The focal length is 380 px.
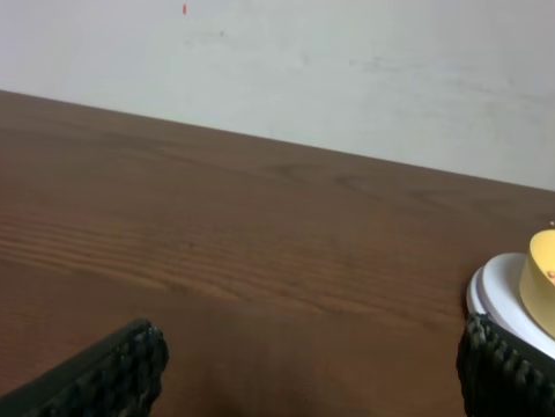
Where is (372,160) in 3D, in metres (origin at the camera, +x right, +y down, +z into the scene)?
(0.155, -0.077, 0.595)

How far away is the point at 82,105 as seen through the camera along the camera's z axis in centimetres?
61.7

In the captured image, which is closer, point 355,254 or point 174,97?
point 355,254

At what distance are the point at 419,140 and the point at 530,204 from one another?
19.6 cm

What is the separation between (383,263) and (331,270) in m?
0.060

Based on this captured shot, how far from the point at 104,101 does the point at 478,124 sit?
1.921 feet

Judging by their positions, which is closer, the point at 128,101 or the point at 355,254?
the point at 355,254

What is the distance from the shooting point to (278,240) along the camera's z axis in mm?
390

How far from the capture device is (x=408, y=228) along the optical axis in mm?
440

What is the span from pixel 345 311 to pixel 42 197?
32.3 centimetres

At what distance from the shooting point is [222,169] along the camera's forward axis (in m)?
0.503

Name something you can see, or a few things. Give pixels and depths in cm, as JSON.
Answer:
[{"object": "pale wall", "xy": [405, 70], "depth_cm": 53.1}]

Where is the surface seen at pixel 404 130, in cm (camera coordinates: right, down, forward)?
(20.1, -12.4, 57.8)

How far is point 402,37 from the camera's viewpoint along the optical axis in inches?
20.04

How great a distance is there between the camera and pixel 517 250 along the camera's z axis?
428 millimetres

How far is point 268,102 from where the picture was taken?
0.581 metres

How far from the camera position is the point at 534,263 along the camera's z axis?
0.270m
